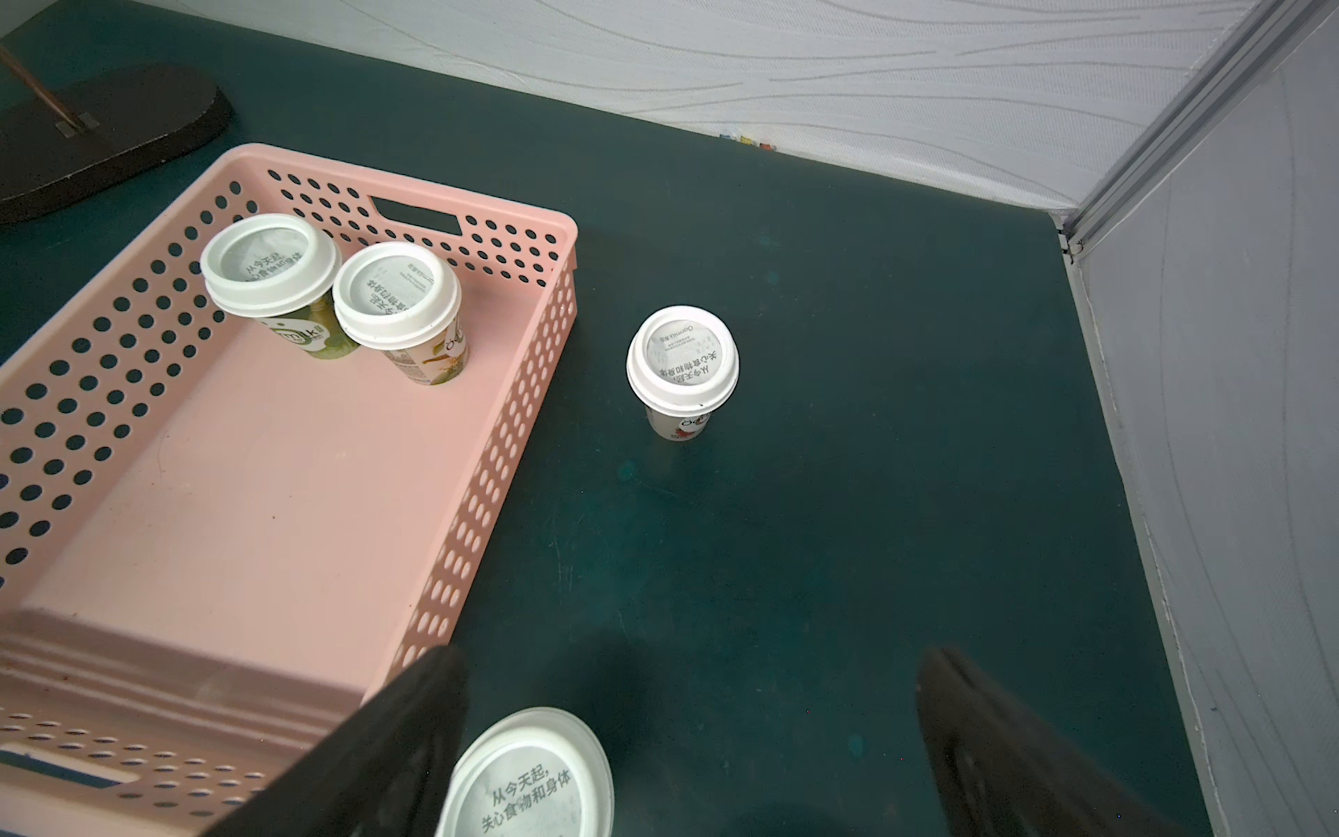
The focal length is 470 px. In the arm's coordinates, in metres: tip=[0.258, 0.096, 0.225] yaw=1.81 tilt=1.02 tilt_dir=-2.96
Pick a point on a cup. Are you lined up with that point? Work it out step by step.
Cup: pixel (530, 779)
Spot straight below the gripper: (645, 704)
Gap right in the picture: about -0.051 m
Gap up in the picture: about -0.028 m
Picture right, in the arm's axes = (cos(yaw), sin(yaw)) = (cos(1.81), sin(1.81)) = (-0.237, 0.972)
Picture up, in the arm's axes = (-sin(yaw), cos(yaw)) = (-0.972, -0.237)
Move = gap right * picture right + gap up * picture up = -0.051 * (-0.237, 0.972) + (-0.028) * (-0.972, -0.237) = (0.039, -0.043) m
New position = tip + move = (0.258, 0.096) + (0.039, -0.043) = (0.297, 0.053) m
Length of the move = sqrt(0.039^2 + (-0.043)^2) = 0.058 m
Lined up (within 0.02 m)? 0.058 >= 0.02, so no
